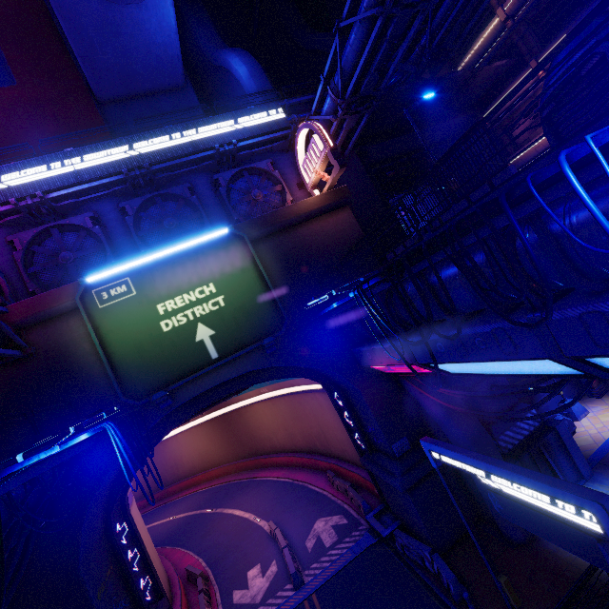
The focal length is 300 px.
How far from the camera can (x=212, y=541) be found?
1037 inches

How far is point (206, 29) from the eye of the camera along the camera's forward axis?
27594mm

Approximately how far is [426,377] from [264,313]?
28.5 feet

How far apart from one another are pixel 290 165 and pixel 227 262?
10127 mm

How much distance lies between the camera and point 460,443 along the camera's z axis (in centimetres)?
1359

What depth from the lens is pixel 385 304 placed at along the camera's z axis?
11.4 meters

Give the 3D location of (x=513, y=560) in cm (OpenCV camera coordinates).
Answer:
(858, 1054, 1252)

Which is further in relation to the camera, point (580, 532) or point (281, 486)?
point (281, 486)

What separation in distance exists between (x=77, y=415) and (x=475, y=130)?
15926 millimetres

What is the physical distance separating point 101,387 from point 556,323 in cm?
1546

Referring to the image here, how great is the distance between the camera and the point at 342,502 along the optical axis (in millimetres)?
22516

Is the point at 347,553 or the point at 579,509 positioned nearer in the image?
the point at 579,509

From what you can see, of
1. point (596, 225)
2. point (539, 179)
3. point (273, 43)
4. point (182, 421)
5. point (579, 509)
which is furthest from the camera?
point (273, 43)

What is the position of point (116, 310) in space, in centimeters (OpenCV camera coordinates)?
(-800, 26, 1297)

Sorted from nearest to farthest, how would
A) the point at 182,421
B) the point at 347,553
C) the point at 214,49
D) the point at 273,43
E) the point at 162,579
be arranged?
the point at 182,421
the point at 347,553
the point at 162,579
the point at 214,49
the point at 273,43

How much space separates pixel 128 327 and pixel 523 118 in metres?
32.8

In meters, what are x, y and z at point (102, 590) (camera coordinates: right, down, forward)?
(-7.98, 11.28, 12.02)

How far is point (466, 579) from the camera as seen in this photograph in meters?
12.7

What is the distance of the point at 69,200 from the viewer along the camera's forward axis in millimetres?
15758

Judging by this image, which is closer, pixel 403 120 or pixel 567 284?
pixel 567 284

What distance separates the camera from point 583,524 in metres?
5.85

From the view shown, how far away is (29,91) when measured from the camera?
23.5 meters

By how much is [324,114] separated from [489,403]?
17559mm
